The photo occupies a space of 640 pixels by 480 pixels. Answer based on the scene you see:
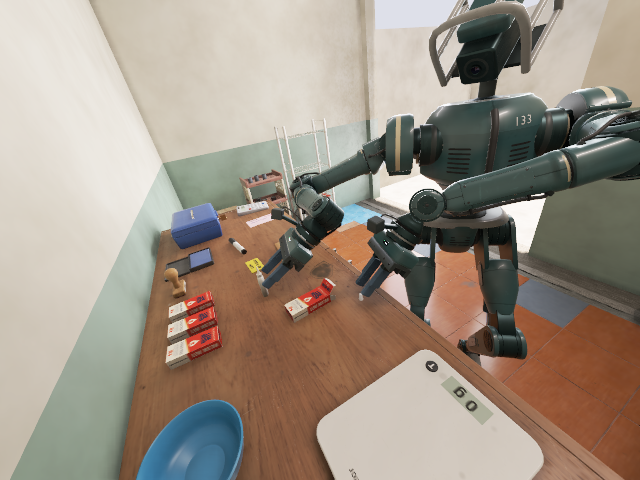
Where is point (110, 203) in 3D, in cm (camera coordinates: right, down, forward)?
(-57.4, -10.0, 66.4)

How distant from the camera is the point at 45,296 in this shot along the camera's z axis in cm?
32.6

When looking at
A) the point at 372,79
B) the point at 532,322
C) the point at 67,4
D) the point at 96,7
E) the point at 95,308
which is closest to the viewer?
the point at 95,308

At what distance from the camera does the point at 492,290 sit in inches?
33.31

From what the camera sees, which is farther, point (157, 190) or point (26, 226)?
point (157, 190)

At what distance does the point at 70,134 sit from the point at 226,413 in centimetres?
73.1

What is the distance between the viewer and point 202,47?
6.553 ft

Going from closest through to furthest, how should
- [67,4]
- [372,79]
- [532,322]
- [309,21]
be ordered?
[67,4], [532,322], [309,21], [372,79]

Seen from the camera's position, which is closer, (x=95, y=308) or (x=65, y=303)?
(x=65, y=303)

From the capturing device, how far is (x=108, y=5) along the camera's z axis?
1685 mm

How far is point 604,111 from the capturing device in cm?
51.5

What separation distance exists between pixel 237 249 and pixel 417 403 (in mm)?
689

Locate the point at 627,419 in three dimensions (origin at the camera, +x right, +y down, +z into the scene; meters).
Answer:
(1.205, 0.704, 0.950)

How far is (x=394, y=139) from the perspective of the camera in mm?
650

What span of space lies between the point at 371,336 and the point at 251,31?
268.3 centimetres

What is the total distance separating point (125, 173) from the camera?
914 millimetres

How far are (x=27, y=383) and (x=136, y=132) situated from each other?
5.482 feet

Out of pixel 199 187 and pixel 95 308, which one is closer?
pixel 95 308

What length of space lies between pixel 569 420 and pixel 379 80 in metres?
3.444

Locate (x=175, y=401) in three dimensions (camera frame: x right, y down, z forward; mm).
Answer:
(-242, 270, 405)

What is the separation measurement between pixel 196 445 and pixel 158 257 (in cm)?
72.0

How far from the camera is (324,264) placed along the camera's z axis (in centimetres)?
68.5

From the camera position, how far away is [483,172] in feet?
1.996
